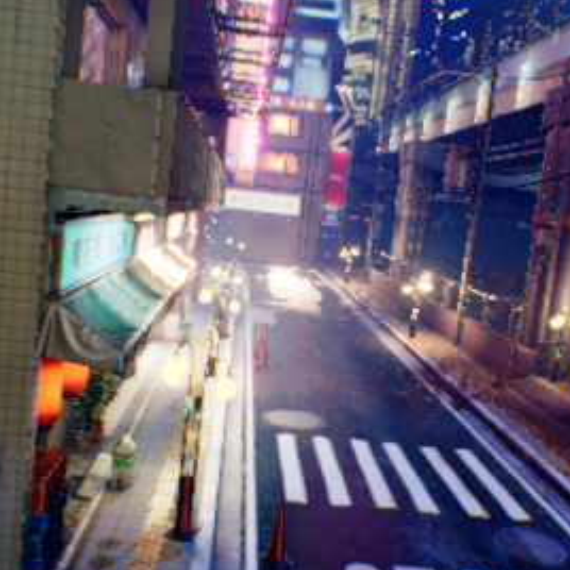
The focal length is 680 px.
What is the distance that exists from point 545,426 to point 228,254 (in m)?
39.4

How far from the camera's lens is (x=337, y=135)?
5378 cm

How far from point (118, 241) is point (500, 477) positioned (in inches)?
330

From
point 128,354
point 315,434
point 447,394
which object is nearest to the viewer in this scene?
point 128,354

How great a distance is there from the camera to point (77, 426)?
1207 cm

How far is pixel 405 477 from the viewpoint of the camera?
40.6ft

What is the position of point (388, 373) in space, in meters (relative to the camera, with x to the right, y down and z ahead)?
(3.12, 2.67, 20.53)

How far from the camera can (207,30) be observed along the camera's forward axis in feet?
39.0

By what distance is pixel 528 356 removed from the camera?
65.9 feet

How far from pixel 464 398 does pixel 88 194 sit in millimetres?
13541

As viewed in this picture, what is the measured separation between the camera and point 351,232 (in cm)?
6851

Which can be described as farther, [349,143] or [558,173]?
[349,143]

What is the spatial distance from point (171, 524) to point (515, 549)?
5.08 m

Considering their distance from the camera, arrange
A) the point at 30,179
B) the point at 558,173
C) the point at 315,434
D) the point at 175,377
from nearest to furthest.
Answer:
the point at 30,179
the point at 175,377
the point at 315,434
the point at 558,173

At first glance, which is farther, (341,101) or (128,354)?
(341,101)

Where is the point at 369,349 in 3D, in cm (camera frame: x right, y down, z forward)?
(294, 228, 2377)

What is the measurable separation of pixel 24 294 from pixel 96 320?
114 cm

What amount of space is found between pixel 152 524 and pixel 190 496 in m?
0.69

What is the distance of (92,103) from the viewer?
263 inches

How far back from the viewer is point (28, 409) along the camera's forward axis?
696 centimetres

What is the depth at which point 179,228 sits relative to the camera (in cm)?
1908

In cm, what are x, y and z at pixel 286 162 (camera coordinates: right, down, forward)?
(9, -950, 5303)

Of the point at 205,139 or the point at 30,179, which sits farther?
the point at 205,139
